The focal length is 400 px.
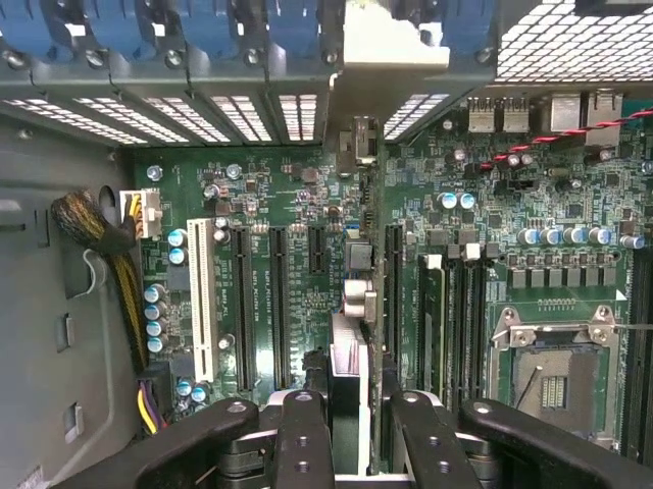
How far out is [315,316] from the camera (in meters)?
0.22

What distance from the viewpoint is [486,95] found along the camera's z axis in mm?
193

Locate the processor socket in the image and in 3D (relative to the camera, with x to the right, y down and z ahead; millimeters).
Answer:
(555, 382), at (134, 77, 231)

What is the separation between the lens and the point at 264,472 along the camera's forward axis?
98mm

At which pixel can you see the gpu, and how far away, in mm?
(349, 366), 124 mm

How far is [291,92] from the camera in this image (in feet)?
0.39

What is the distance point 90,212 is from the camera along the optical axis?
0.15 metres

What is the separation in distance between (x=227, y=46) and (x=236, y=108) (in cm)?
3.7

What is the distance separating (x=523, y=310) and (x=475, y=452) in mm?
153

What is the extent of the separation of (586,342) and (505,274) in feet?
0.21

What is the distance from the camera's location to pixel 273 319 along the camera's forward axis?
0.22 meters

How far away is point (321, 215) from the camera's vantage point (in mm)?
217

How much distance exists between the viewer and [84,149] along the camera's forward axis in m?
0.17

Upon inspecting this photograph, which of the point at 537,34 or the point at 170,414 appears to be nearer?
the point at 537,34

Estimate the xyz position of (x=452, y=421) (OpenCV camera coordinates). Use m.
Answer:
(0.033, 0.045, 0.104)

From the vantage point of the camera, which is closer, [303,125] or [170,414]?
[303,125]

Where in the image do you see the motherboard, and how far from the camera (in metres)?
(275,194), 0.215 metres

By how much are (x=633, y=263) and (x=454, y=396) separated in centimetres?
12.7

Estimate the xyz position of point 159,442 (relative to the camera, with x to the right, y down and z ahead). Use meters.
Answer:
(-0.036, 0.042, 0.086)

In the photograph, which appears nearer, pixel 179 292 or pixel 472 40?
pixel 472 40
